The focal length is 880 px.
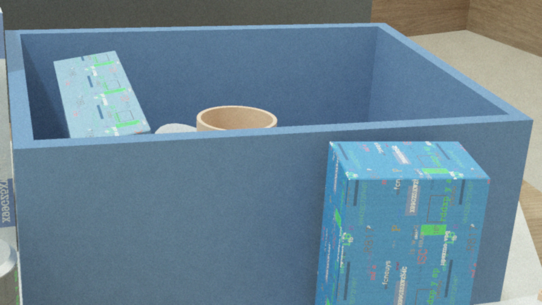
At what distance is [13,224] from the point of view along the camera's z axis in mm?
792

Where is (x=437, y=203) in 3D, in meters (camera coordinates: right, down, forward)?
(0.114, 0.035, 0.605)

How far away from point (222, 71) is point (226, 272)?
301 millimetres

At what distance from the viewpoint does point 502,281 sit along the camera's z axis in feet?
2.508

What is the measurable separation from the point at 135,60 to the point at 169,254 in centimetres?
29.3

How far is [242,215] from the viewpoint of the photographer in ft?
2.179

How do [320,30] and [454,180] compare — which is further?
[320,30]

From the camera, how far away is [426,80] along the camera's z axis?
0.852m

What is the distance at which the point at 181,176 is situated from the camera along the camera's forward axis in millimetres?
637

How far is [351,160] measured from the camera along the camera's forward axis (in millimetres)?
616

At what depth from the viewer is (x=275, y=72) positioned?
3.087 ft

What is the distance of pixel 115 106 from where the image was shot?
0.706 m

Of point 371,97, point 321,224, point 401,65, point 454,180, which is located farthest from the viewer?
point 371,97

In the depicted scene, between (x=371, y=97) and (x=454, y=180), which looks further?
(x=371, y=97)

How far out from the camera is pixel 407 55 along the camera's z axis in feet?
2.918

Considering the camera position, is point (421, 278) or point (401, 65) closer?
point (421, 278)

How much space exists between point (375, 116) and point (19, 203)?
0.472 m

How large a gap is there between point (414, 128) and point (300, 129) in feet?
0.298

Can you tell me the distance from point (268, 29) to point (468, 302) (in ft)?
1.291

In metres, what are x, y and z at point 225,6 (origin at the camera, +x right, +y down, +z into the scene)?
(-0.067, -0.217, 1.312)

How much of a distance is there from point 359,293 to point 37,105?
417mm

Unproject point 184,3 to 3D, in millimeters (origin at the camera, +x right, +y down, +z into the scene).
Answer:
(-127, -217, 1290)

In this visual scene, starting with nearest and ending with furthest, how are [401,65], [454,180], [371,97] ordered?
[454,180]
[401,65]
[371,97]
